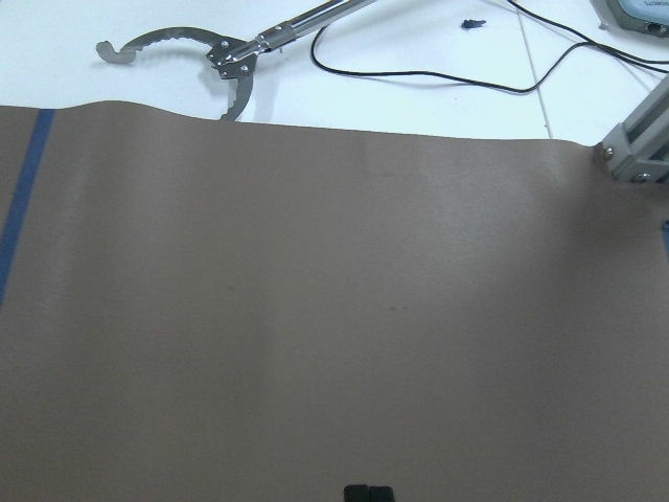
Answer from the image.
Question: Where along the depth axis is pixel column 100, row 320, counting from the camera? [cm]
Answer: 25.2 centimetres from the camera.

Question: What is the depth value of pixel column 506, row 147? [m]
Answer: 0.332 metres, roughly.

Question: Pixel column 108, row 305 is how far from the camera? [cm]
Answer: I'd estimate 25.6 centimetres.

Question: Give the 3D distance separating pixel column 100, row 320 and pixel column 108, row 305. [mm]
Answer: Somewhere around 8 millimetres.

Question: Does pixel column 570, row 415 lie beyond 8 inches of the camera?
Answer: Yes.

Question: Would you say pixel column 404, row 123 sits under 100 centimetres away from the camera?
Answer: Yes.

